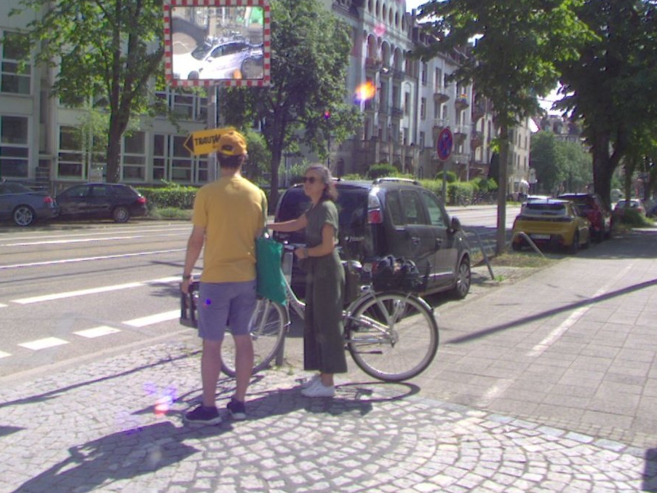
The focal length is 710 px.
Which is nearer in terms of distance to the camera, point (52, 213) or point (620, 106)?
point (52, 213)

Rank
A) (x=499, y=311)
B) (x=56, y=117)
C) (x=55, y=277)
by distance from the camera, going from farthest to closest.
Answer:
(x=56, y=117) > (x=55, y=277) > (x=499, y=311)

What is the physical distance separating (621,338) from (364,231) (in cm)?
288

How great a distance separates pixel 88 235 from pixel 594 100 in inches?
743

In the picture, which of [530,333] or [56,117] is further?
[56,117]

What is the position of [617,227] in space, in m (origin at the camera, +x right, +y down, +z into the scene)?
(12.15, -0.81, 31.59)

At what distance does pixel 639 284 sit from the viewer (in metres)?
12.9

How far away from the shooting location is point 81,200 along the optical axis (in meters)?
24.6

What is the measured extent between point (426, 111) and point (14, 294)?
236 feet

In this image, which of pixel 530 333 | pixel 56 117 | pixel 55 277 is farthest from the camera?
pixel 56 117

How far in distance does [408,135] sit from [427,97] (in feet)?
22.3

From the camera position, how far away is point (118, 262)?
42.8 ft

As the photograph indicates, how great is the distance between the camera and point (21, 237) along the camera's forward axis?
17398 mm

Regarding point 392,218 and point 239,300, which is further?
point 392,218

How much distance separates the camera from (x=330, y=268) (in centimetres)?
523

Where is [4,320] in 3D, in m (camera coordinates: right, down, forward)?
(-3.54, 0.78, 7.57)

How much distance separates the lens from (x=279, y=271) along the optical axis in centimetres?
451

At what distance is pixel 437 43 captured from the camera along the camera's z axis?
1564cm

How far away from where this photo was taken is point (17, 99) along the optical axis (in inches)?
1228

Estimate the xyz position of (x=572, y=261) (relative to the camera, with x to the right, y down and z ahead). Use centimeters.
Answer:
(561, 31, 1720)

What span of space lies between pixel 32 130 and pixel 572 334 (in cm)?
2958

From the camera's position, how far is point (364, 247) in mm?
8176

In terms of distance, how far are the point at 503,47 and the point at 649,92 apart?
12.3 meters
